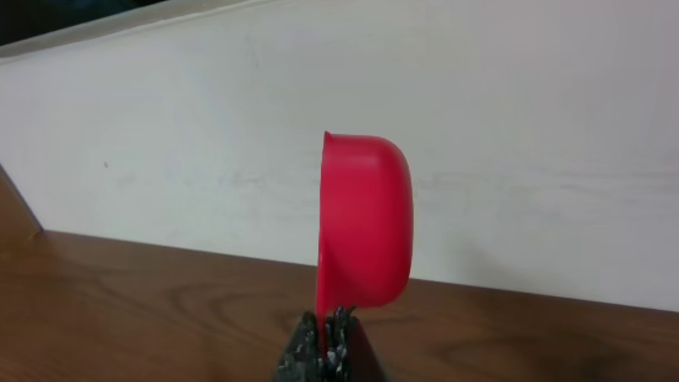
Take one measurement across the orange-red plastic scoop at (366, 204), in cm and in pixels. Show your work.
Actual size ≈ 4.3 cm
Edges: (362, 307), (369, 137)
Apparent size = √((369 - 362)² + (307 - 137)²) = 170 px
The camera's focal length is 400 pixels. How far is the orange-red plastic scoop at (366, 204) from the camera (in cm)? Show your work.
Depth = focal length · actual size / apparent size = 400 · 4.3 / 170 = 10.1 cm
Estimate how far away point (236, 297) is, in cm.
58.2
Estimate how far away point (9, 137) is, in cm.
78.4
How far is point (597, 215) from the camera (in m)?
0.392
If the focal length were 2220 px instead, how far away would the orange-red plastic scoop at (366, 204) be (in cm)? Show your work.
Depth = focal length · actual size / apparent size = 2220 · 4.3 / 170 = 56.2 cm
